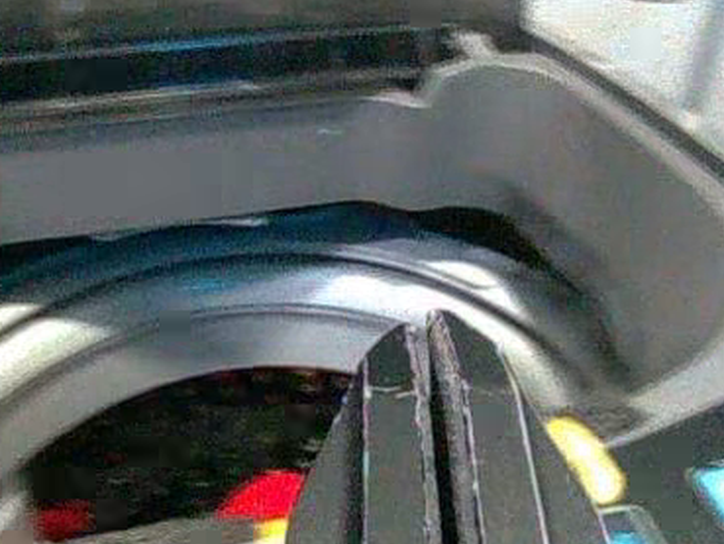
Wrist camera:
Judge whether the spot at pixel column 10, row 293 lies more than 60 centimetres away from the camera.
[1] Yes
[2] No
[2] No

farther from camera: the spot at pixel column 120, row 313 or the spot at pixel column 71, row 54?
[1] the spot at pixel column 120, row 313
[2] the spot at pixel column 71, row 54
[1] the spot at pixel column 120, row 313

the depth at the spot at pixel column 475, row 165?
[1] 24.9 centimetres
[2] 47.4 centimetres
[2] 47.4 centimetres

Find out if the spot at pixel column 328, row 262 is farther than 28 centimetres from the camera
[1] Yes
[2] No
[1] Yes

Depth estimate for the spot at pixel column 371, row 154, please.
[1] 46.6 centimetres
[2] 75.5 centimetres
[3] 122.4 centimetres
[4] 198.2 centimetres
[1] 46.6 centimetres

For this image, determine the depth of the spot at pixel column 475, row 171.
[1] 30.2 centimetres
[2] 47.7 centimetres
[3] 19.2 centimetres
[2] 47.7 centimetres

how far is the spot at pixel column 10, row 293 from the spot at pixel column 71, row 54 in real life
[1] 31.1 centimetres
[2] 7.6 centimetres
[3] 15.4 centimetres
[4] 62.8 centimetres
[3] 15.4 centimetres

